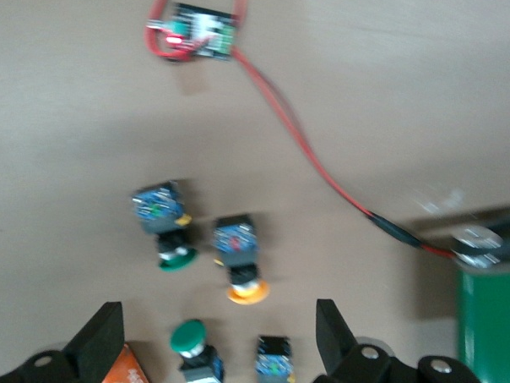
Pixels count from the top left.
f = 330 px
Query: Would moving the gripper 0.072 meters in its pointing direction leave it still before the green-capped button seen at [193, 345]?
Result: Yes
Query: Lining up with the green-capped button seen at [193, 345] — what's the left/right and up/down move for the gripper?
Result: Left by 0.04 meters and down by 0.11 meters
